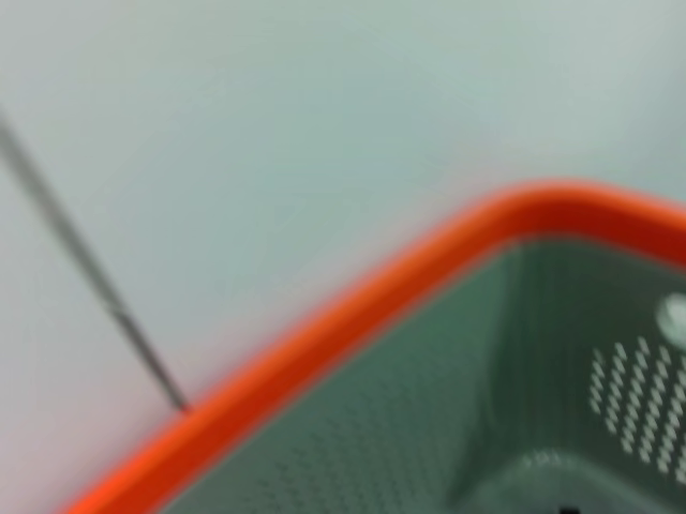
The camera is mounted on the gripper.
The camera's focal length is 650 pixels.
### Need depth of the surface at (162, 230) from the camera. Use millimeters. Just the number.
228

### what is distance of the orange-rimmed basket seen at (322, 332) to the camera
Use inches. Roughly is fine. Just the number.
11

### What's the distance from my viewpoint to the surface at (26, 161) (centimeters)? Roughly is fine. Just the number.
19

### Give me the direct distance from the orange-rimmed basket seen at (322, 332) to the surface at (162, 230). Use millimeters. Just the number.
84

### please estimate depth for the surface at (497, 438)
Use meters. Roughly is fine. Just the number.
0.40

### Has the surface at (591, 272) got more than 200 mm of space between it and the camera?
yes

